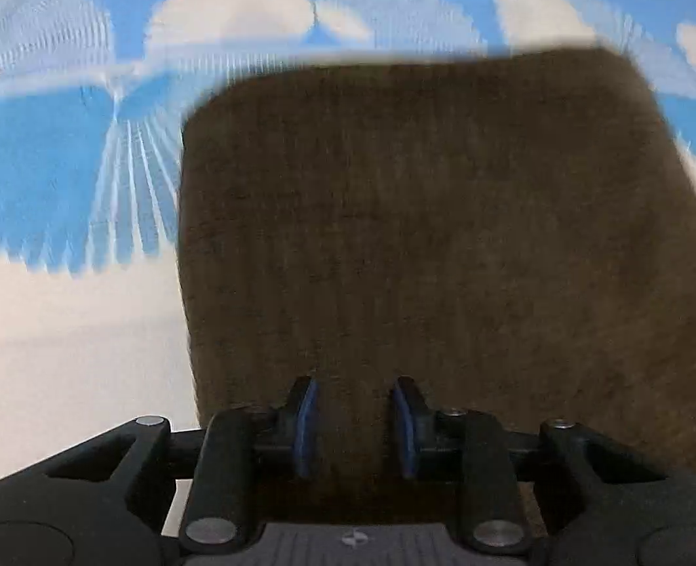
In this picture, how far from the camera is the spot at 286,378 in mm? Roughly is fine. Estimated at 160 mm.
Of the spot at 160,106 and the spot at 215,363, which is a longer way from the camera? The more distant is the spot at 160,106.
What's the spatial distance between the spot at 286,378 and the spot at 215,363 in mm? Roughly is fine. I'd say 26 mm.
